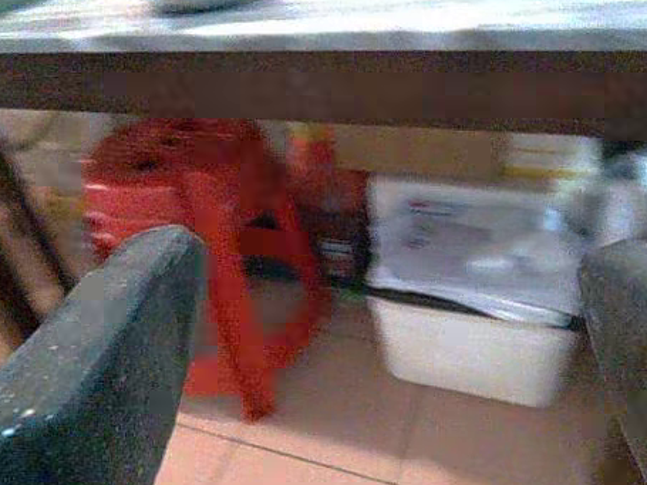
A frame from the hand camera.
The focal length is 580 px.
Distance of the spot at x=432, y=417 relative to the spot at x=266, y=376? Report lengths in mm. 287
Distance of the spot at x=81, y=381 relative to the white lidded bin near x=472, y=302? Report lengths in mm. 825
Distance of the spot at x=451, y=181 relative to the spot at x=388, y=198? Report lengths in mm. 118
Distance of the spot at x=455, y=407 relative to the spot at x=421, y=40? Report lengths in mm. 722
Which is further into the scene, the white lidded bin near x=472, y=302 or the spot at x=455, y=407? spot at x=455, y=407
